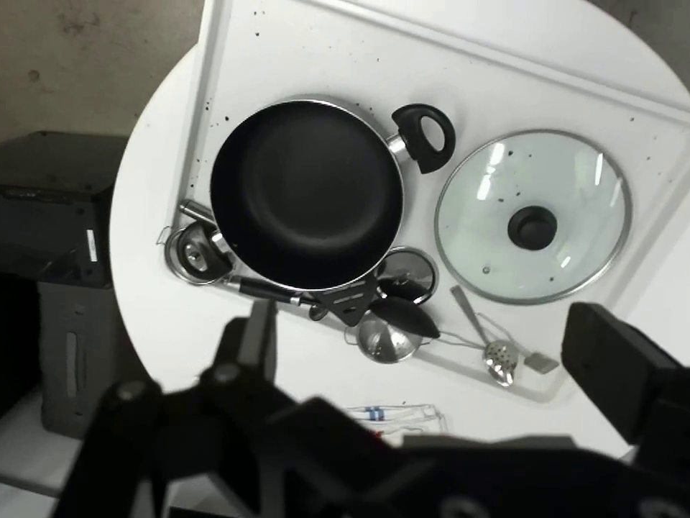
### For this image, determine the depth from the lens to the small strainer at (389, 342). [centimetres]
The camera is 82 centimetres from the small strainer at (389, 342).

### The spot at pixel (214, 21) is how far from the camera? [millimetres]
672 millimetres or so.

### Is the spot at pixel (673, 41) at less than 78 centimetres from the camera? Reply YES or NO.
NO

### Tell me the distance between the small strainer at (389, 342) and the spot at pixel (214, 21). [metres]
They're about 0.52 metres apart.

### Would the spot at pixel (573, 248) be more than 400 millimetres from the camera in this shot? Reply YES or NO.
YES

